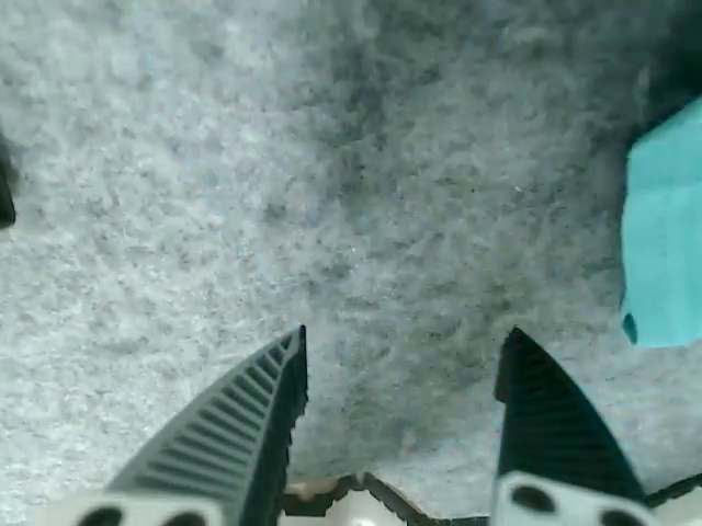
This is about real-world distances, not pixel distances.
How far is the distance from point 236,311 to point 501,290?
86mm

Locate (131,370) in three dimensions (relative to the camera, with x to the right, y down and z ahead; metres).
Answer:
(-0.076, 0.040, 0.182)

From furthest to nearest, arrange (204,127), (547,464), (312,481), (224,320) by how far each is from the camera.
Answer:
(312,481)
(224,320)
(204,127)
(547,464)

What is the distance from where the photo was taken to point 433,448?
0.225 meters

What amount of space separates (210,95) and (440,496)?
0.230 metres

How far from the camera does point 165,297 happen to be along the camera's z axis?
159mm

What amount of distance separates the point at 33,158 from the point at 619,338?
18.9 cm

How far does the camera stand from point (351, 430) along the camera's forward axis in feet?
0.692

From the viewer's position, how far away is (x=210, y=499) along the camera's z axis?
7.7 centimetres

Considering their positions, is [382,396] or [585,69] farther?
[382,396]

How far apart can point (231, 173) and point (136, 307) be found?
0.064m

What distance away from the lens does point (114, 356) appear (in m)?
0.177

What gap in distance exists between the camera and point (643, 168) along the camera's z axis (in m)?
0.125

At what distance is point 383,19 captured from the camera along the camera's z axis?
0.102 metres

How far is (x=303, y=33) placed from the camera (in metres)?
0.102

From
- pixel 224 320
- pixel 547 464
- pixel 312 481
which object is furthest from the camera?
pixel 312 481

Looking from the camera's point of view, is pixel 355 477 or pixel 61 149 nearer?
pixel 61 149

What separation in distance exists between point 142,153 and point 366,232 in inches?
2.45

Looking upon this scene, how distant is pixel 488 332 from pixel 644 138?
7.8 cm

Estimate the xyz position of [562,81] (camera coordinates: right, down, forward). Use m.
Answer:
(0.050, -0.040, 0.113)

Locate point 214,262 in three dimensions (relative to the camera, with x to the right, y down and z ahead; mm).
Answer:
(-38, 1, 150)

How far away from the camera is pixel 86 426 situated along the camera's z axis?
20.4 centimetres

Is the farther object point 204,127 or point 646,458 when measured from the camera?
point 646,458
